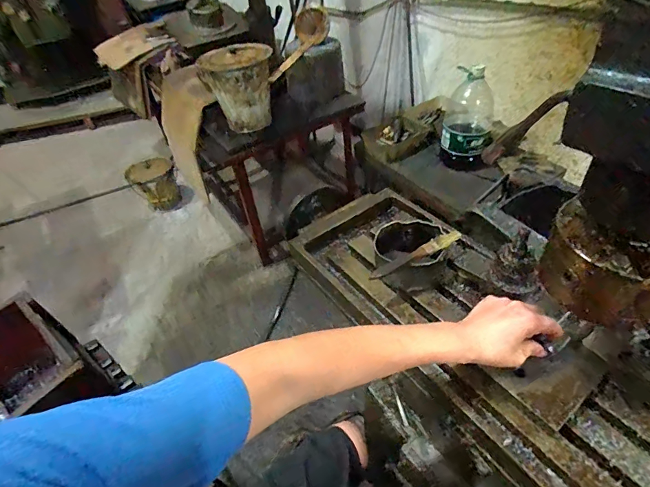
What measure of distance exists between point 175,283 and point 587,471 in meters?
1.79

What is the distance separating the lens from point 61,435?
21.8 cm

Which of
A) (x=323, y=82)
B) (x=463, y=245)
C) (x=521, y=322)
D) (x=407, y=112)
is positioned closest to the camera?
(x=521, y=322)

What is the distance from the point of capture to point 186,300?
187.6 centimetres

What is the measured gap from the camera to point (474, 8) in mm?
1721

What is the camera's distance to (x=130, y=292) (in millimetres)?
1828

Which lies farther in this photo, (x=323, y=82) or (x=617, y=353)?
(x=323, y=82)

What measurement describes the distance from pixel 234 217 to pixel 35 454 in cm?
188.7

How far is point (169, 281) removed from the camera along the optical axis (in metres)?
1.89

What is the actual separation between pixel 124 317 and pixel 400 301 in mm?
1581

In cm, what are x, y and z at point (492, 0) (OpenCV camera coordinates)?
(71.1, -103.2, 164.9)

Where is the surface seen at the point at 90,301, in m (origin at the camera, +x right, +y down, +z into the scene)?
(-1.068, 0.265, 1.795)

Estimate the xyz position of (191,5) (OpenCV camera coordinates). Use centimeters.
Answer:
(-49.9, -89.4, 147.2)

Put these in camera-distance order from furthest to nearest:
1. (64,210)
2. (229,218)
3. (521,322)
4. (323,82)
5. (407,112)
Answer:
1. (64,210)
2. (229,218)
3. (407,112)
4. (323,82)
5. (521,322)

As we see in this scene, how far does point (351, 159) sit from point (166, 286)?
1.07 meters

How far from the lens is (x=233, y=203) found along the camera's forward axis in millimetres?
2047

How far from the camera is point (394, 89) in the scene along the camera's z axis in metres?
2.14

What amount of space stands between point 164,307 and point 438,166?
139.4 centimetres

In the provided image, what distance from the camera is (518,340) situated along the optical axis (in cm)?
41.6

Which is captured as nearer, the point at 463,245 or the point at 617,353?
the point at 617,353

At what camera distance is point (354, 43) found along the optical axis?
6.851 ft

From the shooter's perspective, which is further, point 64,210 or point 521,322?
point 64,210

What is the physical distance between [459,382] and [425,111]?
160.5 centimetres
